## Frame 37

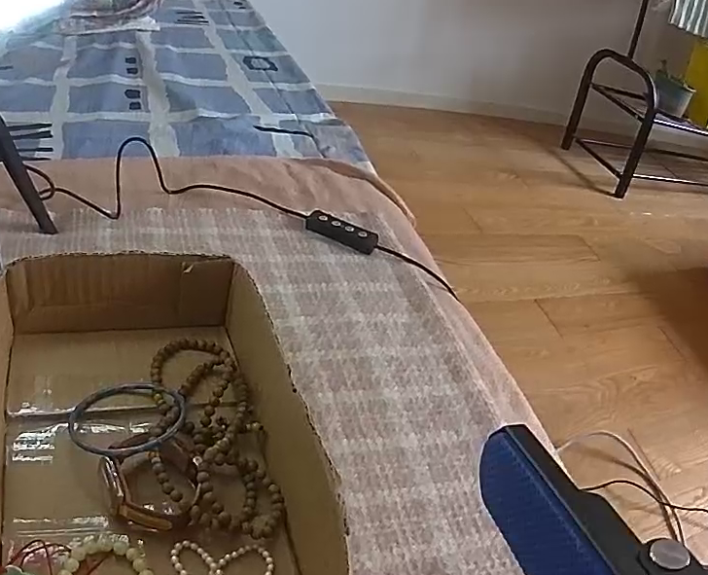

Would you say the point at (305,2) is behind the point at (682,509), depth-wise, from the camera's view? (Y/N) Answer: Y.
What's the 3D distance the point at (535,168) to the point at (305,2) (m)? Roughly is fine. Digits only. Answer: 0.8
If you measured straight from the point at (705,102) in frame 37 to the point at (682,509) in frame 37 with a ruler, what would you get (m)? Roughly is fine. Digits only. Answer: 1.5
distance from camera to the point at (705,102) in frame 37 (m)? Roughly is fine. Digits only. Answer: 1.7
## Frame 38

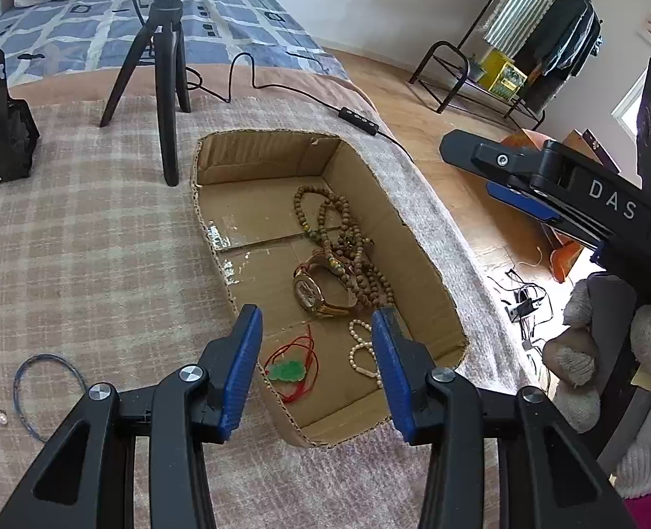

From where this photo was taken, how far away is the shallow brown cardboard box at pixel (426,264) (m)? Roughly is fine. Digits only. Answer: 0.3
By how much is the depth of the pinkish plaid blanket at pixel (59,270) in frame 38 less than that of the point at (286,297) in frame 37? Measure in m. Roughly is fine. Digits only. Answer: 0.3
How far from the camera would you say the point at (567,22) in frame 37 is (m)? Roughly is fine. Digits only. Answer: 1.9
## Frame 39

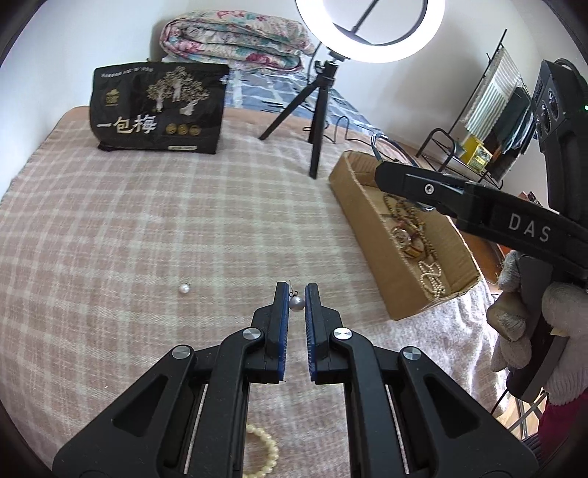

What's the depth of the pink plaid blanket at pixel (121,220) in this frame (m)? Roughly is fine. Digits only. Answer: 0.2
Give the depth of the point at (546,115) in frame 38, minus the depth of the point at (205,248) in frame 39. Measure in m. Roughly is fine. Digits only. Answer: 1.9
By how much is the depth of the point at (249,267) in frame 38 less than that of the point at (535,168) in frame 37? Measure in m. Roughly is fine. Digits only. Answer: 1.5
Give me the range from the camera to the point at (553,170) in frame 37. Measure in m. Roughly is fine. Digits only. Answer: 1.7
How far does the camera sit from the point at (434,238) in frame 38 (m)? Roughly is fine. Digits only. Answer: 0.4
